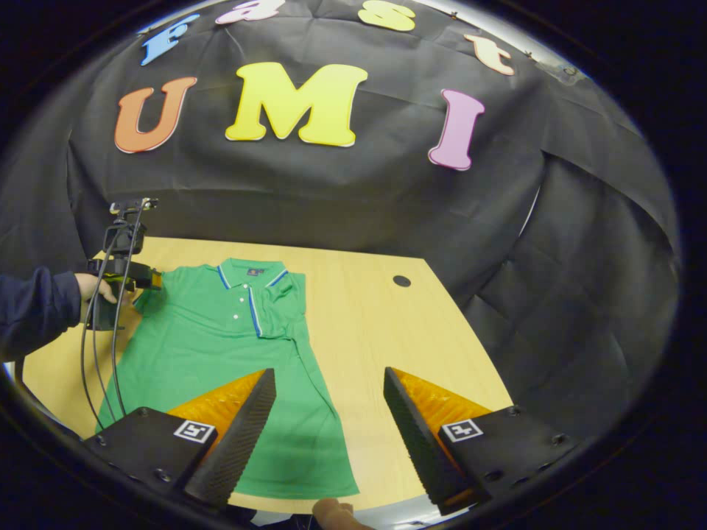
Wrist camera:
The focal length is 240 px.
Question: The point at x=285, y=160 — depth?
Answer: 55.4 centimeters.

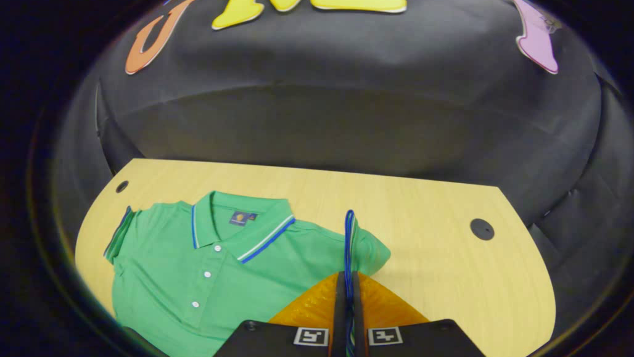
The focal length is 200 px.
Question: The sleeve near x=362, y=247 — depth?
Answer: 15.7 centimeters.

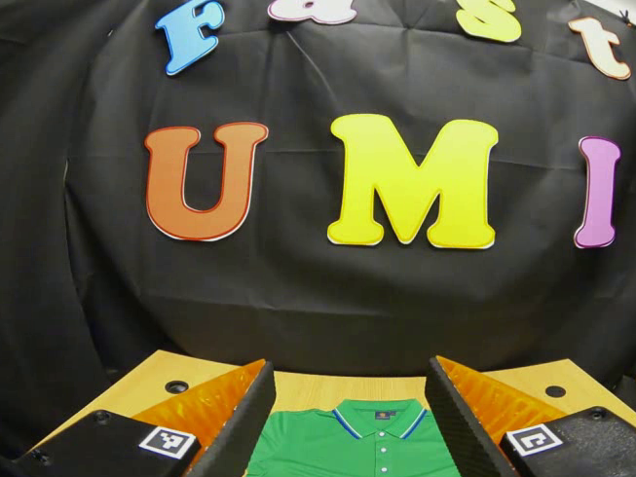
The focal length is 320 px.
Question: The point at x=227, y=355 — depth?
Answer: 66.6 centimeters.

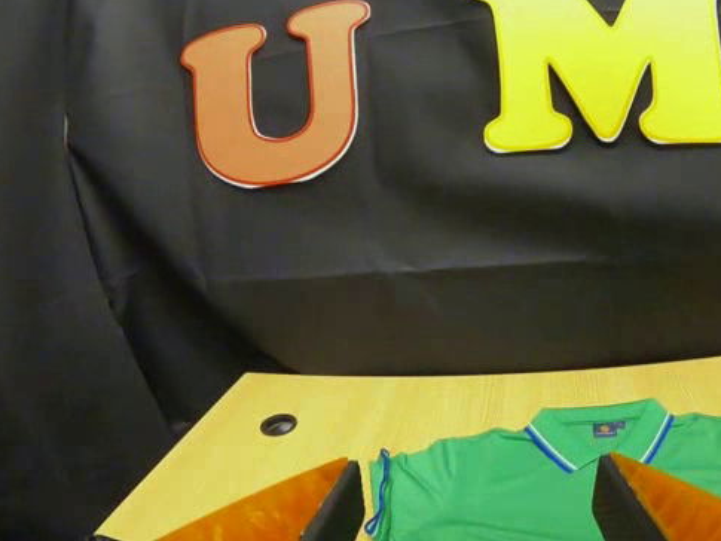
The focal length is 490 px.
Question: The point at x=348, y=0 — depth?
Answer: 57.1 centimeters.

